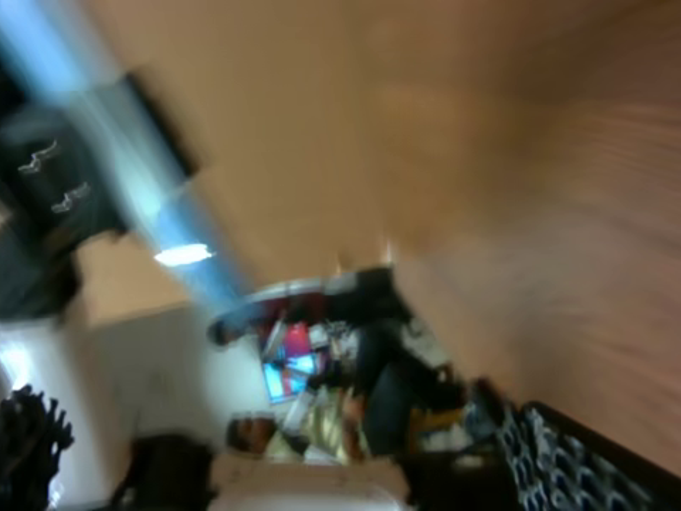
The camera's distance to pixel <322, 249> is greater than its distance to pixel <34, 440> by 88 centimetres.
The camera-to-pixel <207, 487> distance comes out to 41 centimetres.
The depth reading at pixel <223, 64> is 80 centimetres.
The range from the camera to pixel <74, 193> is 21 centimetres.
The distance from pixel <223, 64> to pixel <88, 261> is 46 centimetres.
